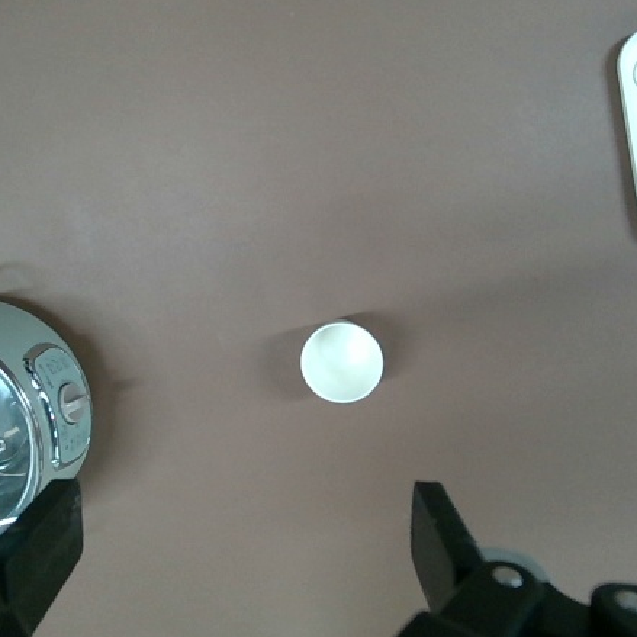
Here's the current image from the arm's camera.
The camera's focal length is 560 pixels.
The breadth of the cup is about 8 cm.
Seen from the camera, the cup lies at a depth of 55 cm.
